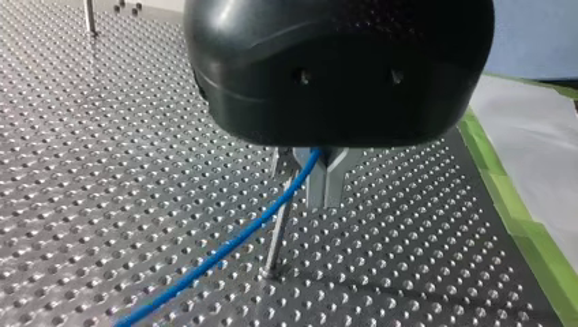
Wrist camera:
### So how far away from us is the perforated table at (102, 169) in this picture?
about 39.9 cm

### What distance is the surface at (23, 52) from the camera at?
about 54.0 cm

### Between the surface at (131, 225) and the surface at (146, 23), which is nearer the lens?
the surface at (131, 225)

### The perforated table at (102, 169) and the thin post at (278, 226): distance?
about 20.0 cm

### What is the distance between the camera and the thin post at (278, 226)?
about 30.7 cm

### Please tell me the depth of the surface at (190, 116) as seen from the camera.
about 49.9 cm

